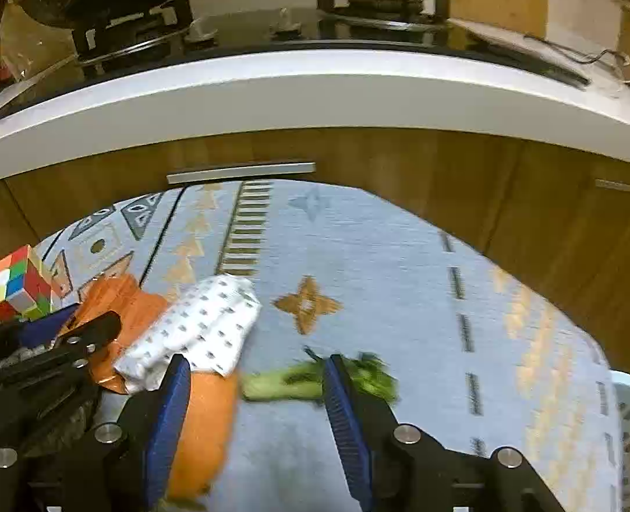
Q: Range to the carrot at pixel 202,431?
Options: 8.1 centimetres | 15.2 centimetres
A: 15.2 centimetres
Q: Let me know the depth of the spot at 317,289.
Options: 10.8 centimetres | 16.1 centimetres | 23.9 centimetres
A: 23.9 centimetres
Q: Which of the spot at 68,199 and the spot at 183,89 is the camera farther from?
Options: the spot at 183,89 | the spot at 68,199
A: the spot at 68,199
